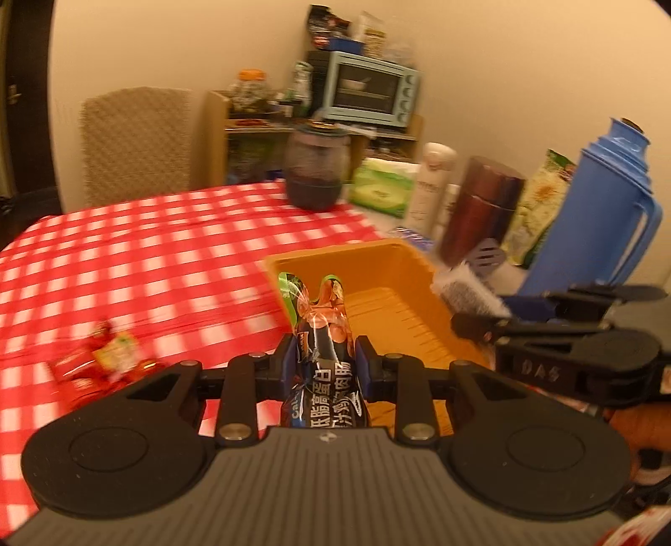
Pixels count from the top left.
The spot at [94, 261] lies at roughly 38.8 cm from the camera.
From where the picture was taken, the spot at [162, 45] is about 91.8 cm away.
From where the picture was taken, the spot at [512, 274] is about 55.6 cm away.
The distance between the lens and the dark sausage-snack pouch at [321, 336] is 14.3 cm.
